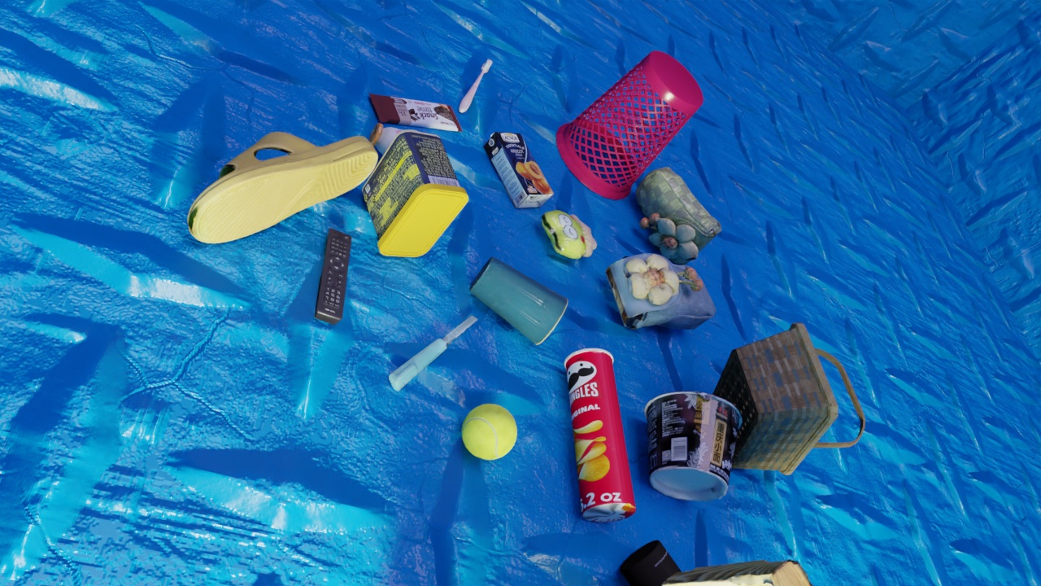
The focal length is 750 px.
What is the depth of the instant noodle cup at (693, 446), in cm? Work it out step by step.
Edges: (693, 391), (693, 501)
Real size parallel to the image plane ≈ 15.2 cm
Apparent size = 501 − 391 = 110 px
Depth = focal length × real size / apparent size = 750 × 15.2 / 110 = 103.6 cm
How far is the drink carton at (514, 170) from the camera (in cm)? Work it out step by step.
Edges: (496, 131), (538, 207)
Real size parallel to the image plane ≈ 14.3 cm
Apparent size = √((538 − 496)² + (207 − 131)²) = 87 px
Depth = focal length × real size / apparent size = 750 × 14.3 / 87 = 123.3 cm
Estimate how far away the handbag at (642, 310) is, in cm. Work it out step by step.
Edges: (611, 292), (708, 292)
Real size parallel to the image plane ≈ 15.8 cm
Apparent size = 708 − 611 = 97 px
Depth = focal length × real size / apparent size = 750 × 15.8 / 97 = 122.2 cm
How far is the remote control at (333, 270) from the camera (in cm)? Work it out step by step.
Edges: (339, 231), (327, 323)
Real size parallel to the image plane ≈ 11.2 cm
Apparent size = √((339 − 327)² + (323 − 231)²) = 93 px
Depth = focal length × real size / apparent size = 750 × 11.2 / 93 = 90.3 cm
